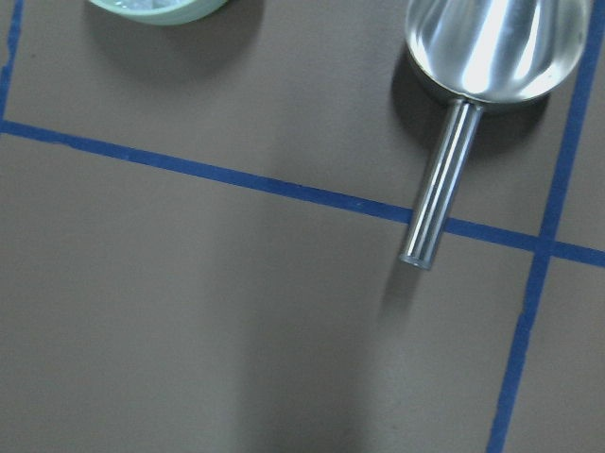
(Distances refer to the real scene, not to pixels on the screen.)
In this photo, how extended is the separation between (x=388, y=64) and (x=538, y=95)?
0.300 ft

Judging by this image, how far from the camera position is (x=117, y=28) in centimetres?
30.6

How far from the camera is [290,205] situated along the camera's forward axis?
29.4cm

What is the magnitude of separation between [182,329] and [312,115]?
0.173 meters

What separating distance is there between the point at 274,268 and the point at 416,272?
94 millimetres

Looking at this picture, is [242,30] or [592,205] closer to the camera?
[592,205]

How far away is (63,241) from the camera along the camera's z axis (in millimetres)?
315

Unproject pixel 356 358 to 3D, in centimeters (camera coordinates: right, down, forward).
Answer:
(3.6, 8.9, 29.0)

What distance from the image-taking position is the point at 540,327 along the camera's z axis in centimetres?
27.4

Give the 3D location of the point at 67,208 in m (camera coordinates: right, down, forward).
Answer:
(-0.170, -0.012, 0.314)

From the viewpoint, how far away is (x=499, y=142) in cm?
27.6

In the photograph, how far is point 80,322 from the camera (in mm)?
315

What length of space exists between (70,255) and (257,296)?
0.141 metres

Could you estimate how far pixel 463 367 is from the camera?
281 millimetres

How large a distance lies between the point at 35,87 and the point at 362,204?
0.250 meters

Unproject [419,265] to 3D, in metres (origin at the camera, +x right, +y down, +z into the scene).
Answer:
(0.071, 0.025, 0.266)

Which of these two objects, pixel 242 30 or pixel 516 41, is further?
pixel 242 30

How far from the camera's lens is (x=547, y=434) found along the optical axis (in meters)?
0.275

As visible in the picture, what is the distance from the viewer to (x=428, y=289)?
283 mm

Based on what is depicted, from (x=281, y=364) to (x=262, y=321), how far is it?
32 mm

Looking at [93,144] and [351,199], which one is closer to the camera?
[351,199]
